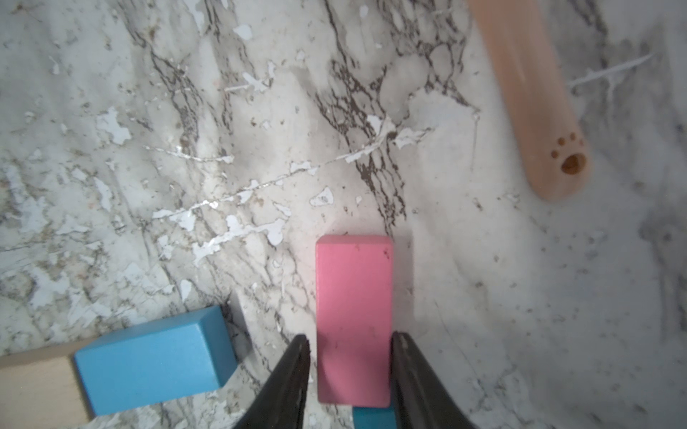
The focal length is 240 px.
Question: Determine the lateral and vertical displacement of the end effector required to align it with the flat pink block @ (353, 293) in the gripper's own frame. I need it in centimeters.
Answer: That's 0.3cm right and 2.4cm up.

